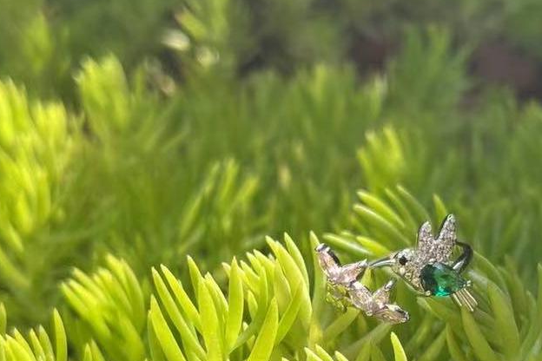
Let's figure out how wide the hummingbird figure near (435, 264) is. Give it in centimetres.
1.1
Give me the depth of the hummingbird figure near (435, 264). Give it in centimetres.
19.4
